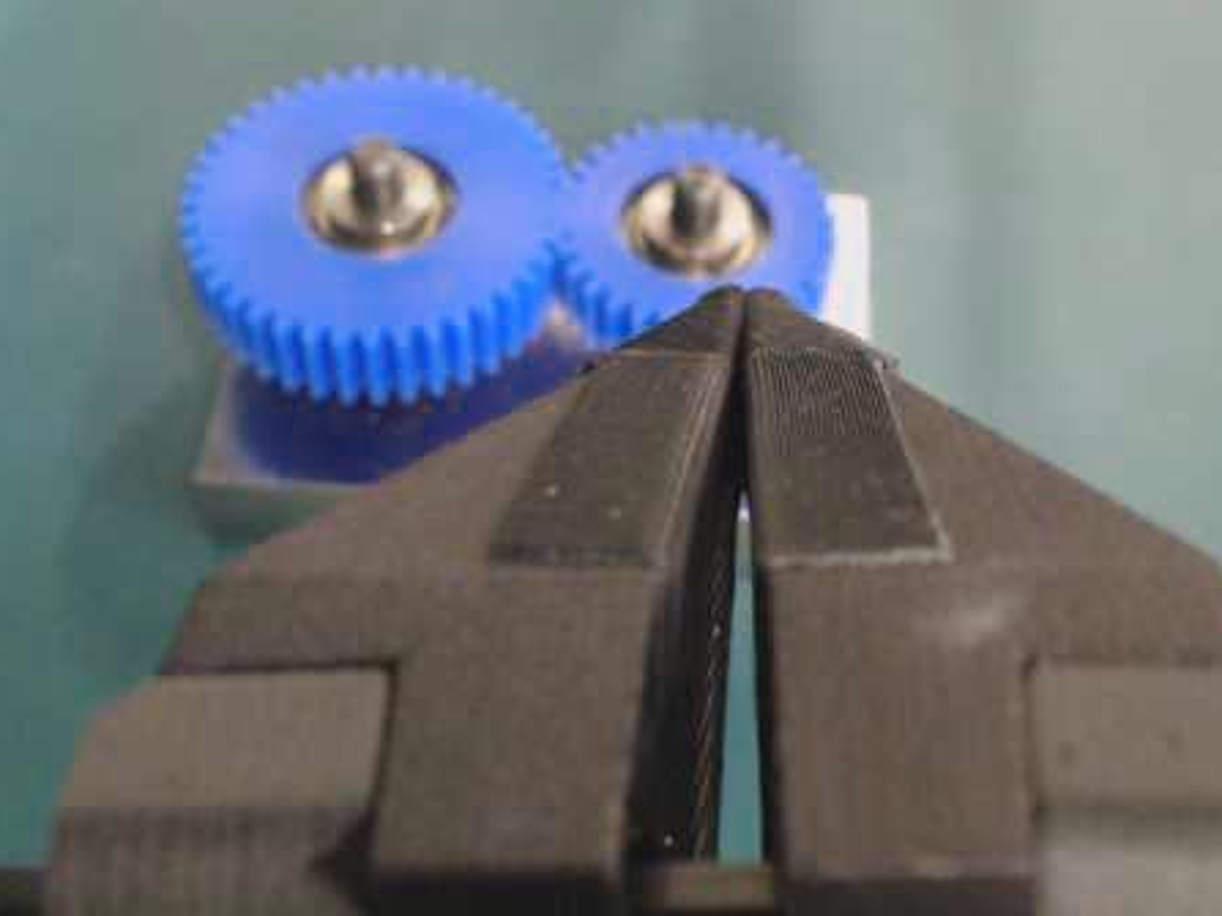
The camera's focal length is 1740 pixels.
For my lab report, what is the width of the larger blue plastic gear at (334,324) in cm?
7.5
